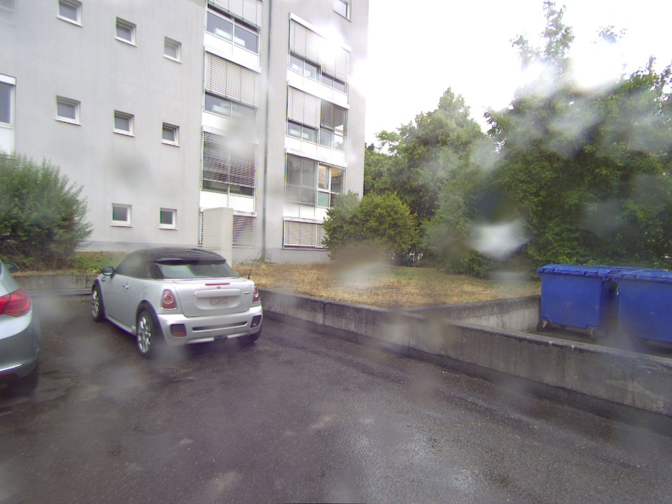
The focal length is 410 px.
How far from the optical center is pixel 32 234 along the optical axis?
8555 millimetres

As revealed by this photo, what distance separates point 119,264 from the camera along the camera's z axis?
5.06 metres

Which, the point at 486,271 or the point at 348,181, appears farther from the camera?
the point at 348,181

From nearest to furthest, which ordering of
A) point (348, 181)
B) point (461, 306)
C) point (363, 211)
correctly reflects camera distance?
point (461, 306), point (363, 211), point (348, 181)

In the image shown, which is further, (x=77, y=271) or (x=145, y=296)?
(x=77, y=271)

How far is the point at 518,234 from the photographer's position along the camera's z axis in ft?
40.4

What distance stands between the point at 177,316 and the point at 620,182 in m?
13.0

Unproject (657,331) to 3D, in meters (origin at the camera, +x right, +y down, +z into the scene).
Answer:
(5.37, 1.28, 7.06)

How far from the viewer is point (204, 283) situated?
217 inches

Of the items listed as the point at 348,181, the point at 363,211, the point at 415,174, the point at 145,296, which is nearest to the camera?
the point at 145,296

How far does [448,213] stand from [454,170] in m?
1.82

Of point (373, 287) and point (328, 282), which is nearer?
point (373, 287)

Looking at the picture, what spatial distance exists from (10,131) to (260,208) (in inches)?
365

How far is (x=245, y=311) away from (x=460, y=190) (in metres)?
10.0

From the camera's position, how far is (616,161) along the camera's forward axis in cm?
1066

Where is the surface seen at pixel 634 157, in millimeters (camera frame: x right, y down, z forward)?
(7913, -2401, 11214)

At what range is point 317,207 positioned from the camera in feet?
70.9

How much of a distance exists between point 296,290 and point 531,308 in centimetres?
479

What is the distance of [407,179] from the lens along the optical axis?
31.0m

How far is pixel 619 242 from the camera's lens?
41.3 feet

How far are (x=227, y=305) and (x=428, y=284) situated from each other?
18.7 feet

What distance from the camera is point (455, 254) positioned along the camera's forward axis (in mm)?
14550

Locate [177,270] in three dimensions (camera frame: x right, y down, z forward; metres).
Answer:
(-2.05, 0.23, 5.28)
